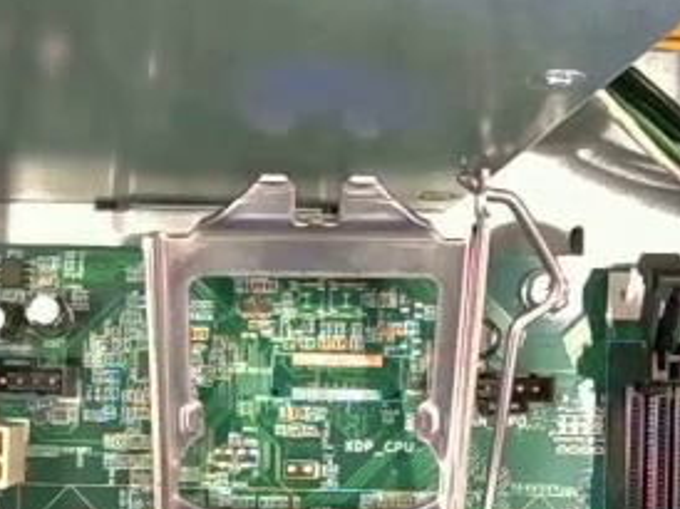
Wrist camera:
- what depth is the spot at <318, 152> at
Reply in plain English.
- I'd say 13.4cm.
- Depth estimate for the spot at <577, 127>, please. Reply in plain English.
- 18.1cm from the camera.
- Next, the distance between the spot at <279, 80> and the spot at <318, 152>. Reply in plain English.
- Around 3.1cm.
